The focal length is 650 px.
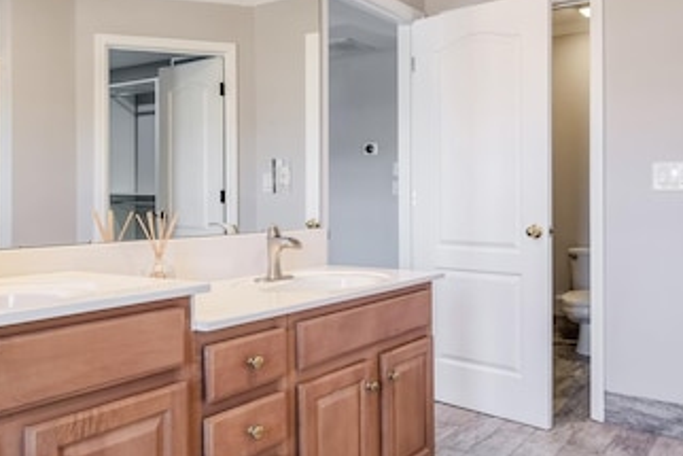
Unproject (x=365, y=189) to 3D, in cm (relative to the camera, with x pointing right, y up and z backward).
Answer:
(20, 28, -481)

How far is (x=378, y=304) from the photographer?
1952 millimetres

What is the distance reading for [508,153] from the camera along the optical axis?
2928mm

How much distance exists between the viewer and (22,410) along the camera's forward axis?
1108 mm

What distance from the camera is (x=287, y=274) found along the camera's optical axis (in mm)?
2258

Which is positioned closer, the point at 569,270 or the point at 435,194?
the point at 435,194

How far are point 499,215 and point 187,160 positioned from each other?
149 cm

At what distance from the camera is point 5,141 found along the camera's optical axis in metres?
1.70

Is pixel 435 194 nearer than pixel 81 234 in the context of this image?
No

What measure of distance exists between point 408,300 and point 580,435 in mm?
1251

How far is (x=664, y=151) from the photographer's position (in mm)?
2669

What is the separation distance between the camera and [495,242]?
9.76 ft

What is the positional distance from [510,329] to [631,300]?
0.55 meters

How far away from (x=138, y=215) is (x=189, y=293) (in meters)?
0.67

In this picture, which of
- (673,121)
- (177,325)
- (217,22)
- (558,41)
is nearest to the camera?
(177,325)

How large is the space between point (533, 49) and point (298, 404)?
1.97 m

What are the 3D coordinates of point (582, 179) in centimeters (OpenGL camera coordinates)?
(176, 35, -458)

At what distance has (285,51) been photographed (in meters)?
2.43

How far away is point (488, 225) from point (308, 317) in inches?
60.4

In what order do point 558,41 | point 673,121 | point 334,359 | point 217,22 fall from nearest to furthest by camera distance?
point 334,359 < point 217,22 < point 673,121 < point 558,41

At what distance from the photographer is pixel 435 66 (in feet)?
10.4

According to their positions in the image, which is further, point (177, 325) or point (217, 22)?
point (217, 22)

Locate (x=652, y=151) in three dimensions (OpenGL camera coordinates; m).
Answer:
(1.35, 0.33, -2.70)
